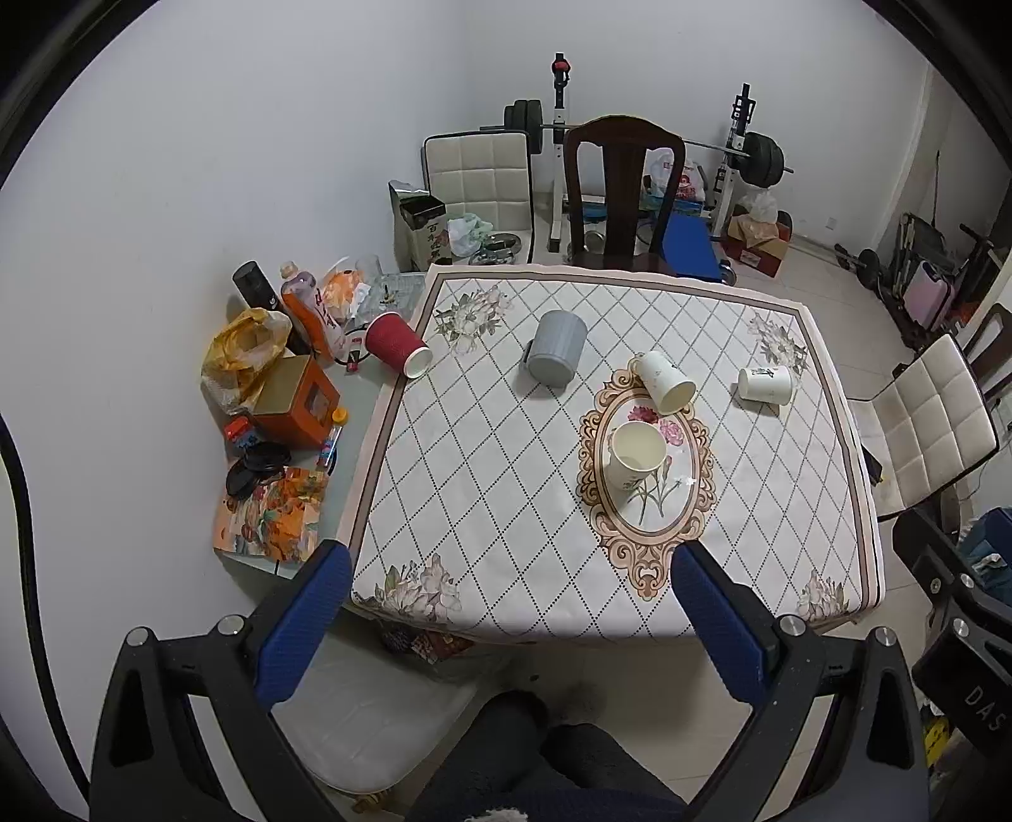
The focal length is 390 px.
To crop the red cup located at x=391, y=337 out of this picture while leaving the grey cup located at x=553, y=352 in, which edge, right or left, should the crop come from?
[A] right
[B] left
B
If I nudge the red cup located at x=391, y=337 away from the white paper cup located at x=771, y=384, which way does it travel in the photo, left or right?
[A] right
[B] left
B
Which side of the white paper cup located at x=771, y=384 would you tap to send it away from the middle of the picture, right or left?
[A] left
[B] right
A
